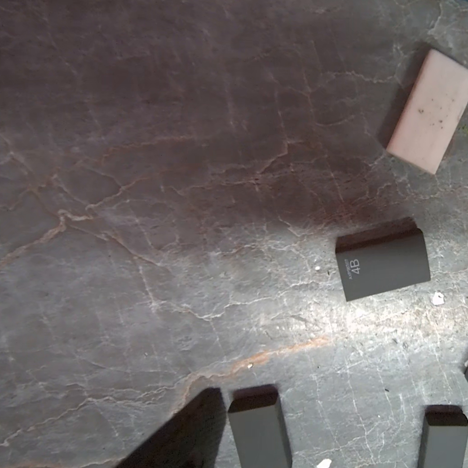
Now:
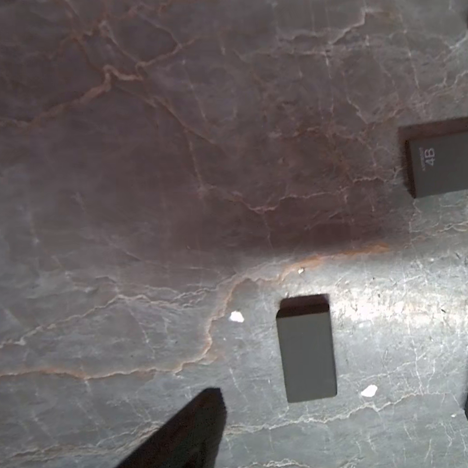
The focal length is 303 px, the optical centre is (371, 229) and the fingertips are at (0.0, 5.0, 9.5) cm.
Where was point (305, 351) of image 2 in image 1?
[257, 439]
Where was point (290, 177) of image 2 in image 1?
[232, 287]
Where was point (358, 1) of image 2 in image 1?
[280, 135]
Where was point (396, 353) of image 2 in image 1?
[346, 429]
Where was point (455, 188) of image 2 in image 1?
[380, 291]
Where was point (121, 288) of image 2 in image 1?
[89, 392]
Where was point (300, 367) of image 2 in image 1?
[253, 454]
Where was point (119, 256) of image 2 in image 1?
[85, 366]
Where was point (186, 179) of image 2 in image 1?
[139, 297]
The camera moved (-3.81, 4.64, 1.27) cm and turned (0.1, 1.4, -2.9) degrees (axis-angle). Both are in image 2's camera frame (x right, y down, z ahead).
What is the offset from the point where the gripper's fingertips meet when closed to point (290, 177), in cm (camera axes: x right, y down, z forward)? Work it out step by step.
Same point in image 1: (232, 287)
Lens distortion: small
Corrected for the turn = (232, 287) rotated by (-0.1, -1.4, 2.9) degrees = (220, 281)
Disparity in y = 281 - 177 = 104 px
Pixels from centre = 281 - 229 = 52 px
Depth = (focal length * move down - pixels from centre * move ahead) / disparity = (303 * 4.64 - 52 * 1.27) / 104 = (1405.92 - 66.04) / 104 = 1339.88 / 104 = 12.9 cm
Right of the camera = (x - centre x) * depth / focal length = (290 - 371) * 12.9 / 303 = -3.4 cm
Down from the camera = (y - centre y) * depth / focal length = (177 - 229) * 12.9 / 303 = -2.2 cm
Offset = (right, down, depth) - fingertips = (-3.4, -2.2, 12.9) - (0.0, 5.0, 9.5) = (-3.4, -7.2, 3.4) cm
Would closing now pinch that exact spot? no
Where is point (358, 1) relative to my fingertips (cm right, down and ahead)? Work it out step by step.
Same point in image 1: (280, 135)
Lens distortion: small
Corrected for the turn = (280, 135) rotated by (-0.1, -1.4, 2.9) degrees = (277, 130)
Disparity in y = 130 - 1 = 129 px
Pixels from centre = 130 - 229 = -99 px
Depth = (focal length * move down - pixels from centre * move ahead) / disparity = (303 * 4.64 - (-99) * 1.27) / 129 = (1405.92 - (-125.73)) / 129 = 1531.65 / 129 = 11.9 cm
Right of the camera ≈ -0.5 cm
Down from the camera ≈ -8.4 cm
Offset = (right, down, depth) - fingertips = (-0.5, -8.4, 11.9) - (0.0, 5.0, 9.5) = (-0.5, -13.4, 2.4) cm
Would closing now pinch that exact spot? no
